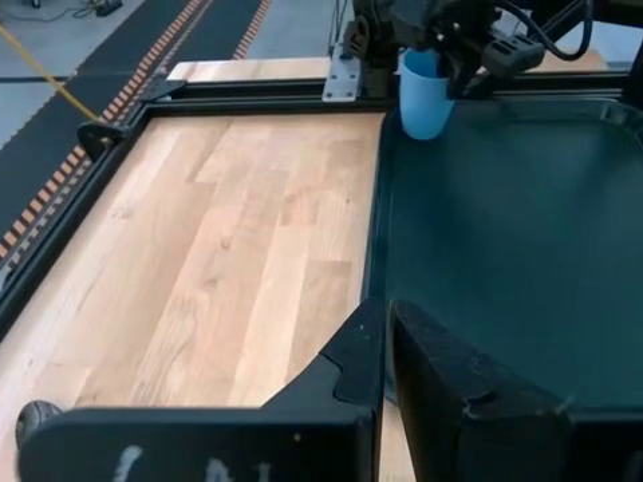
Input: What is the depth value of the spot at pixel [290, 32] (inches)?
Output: roughly 115.5in
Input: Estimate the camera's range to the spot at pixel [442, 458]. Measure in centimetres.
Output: roughly 6.7cm
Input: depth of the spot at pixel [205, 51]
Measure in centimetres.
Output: roughly 284.7cm
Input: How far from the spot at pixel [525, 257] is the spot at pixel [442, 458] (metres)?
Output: roughly 0.420m
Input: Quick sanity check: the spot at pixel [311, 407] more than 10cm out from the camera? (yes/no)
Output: no
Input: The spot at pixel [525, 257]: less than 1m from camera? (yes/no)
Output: yes
